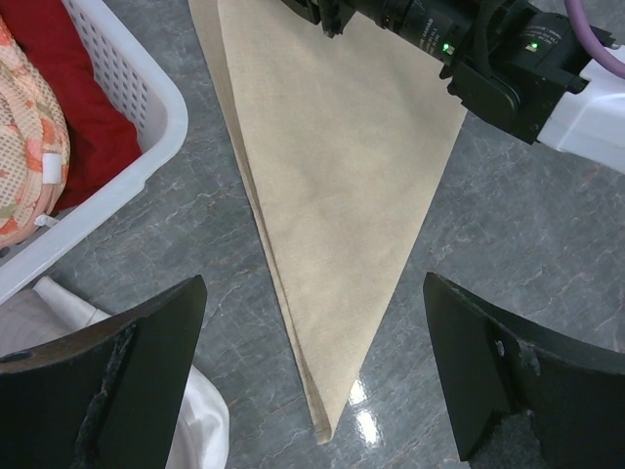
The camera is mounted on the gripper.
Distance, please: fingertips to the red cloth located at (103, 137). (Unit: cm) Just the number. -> 24.4
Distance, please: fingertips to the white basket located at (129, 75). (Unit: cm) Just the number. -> 23.1
